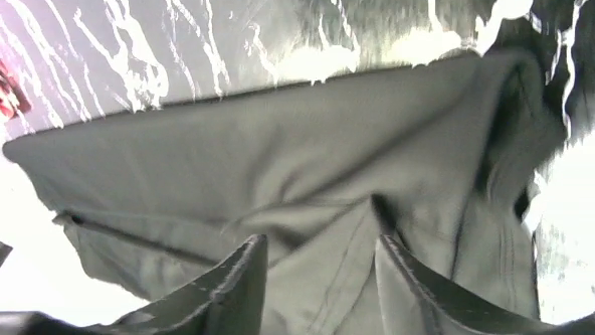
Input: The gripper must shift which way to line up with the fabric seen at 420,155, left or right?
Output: right
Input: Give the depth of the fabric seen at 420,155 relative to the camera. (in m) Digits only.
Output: 0.178
